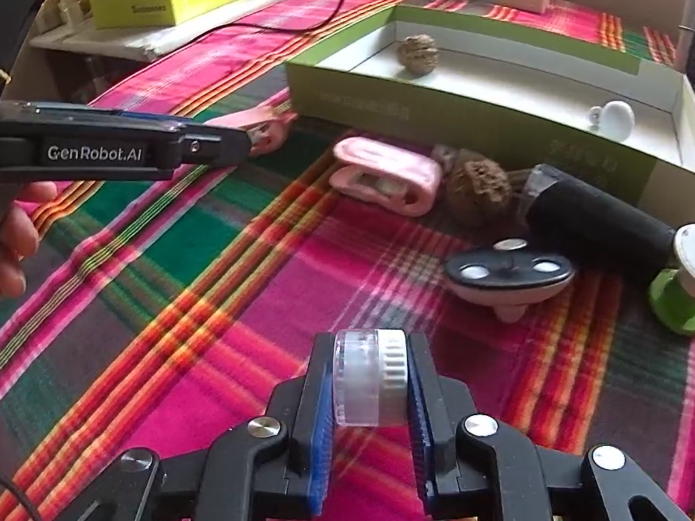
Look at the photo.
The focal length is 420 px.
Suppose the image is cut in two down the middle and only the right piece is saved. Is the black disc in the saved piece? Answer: yes
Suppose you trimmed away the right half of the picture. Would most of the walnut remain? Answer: no
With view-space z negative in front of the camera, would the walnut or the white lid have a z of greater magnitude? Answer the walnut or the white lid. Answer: the walnut
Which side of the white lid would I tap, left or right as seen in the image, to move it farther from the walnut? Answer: right
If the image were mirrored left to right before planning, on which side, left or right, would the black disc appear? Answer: left
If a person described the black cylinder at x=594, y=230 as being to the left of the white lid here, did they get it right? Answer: no
